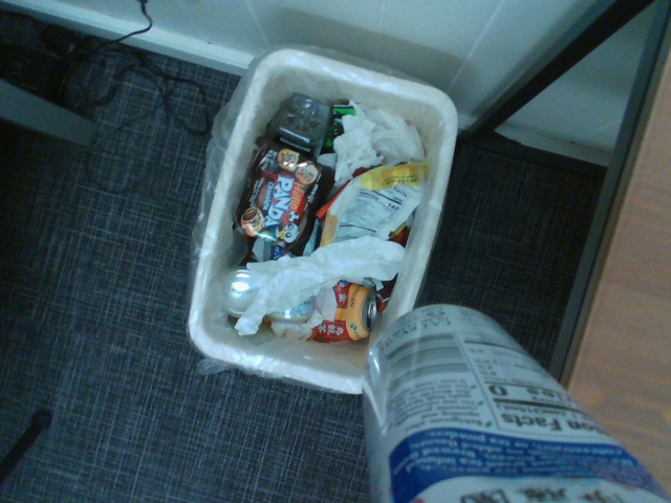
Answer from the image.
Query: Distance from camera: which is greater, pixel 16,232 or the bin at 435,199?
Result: pixel 16,232
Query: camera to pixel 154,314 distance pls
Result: around 980 millimeters
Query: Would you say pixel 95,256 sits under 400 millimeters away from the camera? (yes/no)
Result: no
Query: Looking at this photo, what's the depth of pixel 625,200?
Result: around 350 millimeters
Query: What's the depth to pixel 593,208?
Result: around 962 millimeters
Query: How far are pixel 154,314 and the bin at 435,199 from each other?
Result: around 536 millimeters
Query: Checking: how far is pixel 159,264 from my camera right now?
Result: around 977 millimeters
